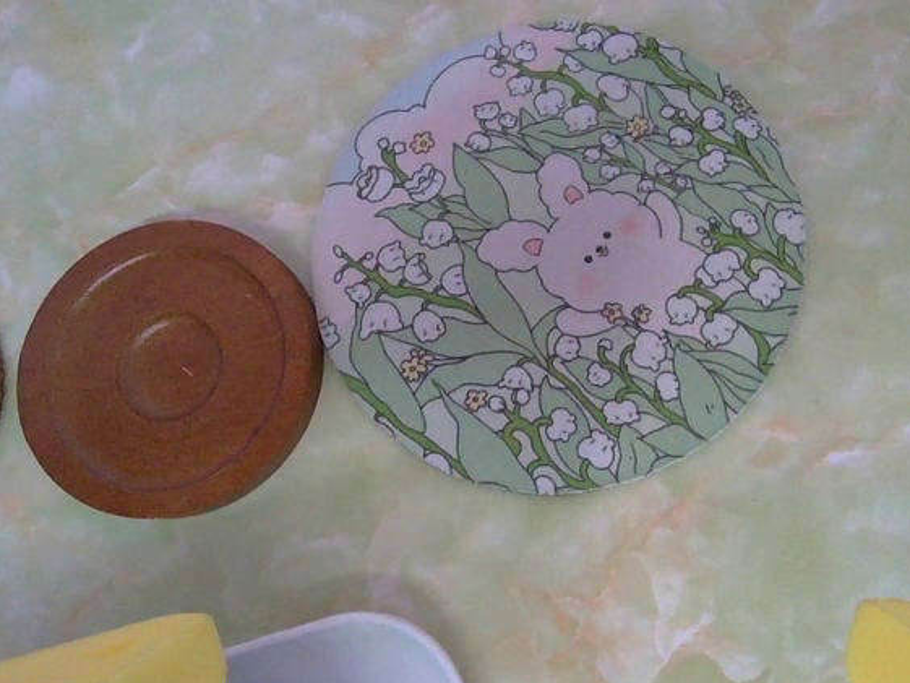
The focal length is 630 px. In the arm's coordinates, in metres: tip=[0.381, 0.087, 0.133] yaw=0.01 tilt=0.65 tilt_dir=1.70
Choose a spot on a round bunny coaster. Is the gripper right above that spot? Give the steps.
Round bunny coaster: at (566, 262)
Spot straight below the gripper: (567, 576)
Gap right in the picture ≈ 0.004 m
Gap up in the picture ≈ 0.109 m
Picture right, in the arm's axes = (cos(yaw), sin(yaw)) = (cos(0.01), sin(0.01)) = (1.000, 0.010)
Picture up, in the arm's axes = (-sin(yaw), cos(yaw)) = (-0.010, 1.000)
Move = gap right * picture right + gap up * picture up = 0.004 * (1.000, 0.010) + 0.109 * (-0.010, 1.000) = (0.003, 0.109) m
Goal = tip + move = (0.381, 0.087) + (0.003, 0.109) = (0.384, 0.196) m
Distance to move = sqrt(0.003^2 + 0.109^2) = 0.109 m
Lined up (within 0.02 m)? 0.109 >= 0.02, so no
